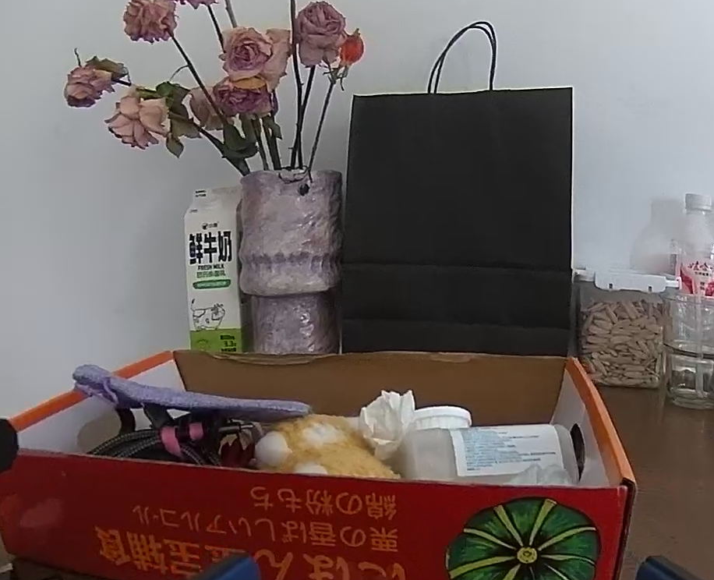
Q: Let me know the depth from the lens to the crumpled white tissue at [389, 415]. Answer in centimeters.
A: 28.2 centimeters
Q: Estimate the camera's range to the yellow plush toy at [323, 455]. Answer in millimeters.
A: 267 millimeters
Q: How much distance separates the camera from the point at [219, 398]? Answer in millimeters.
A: 315 millimeters
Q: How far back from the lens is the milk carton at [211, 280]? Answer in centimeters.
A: 73.1 centimeters
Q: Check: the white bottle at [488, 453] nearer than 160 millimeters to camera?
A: nope
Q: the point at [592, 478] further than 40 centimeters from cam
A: nope
